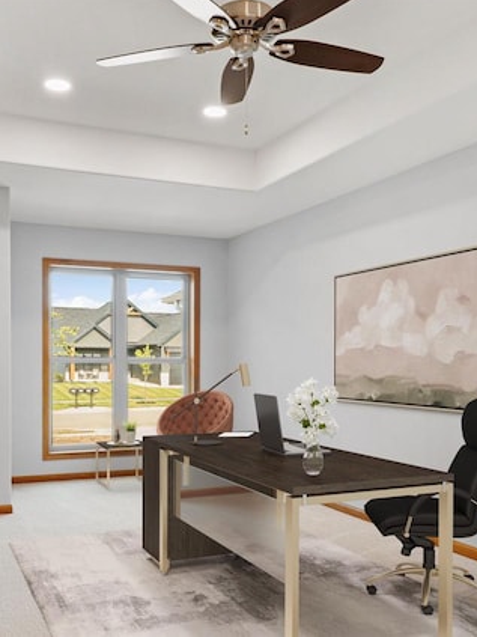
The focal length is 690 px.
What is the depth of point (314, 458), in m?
3.05
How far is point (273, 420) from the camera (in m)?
3.65
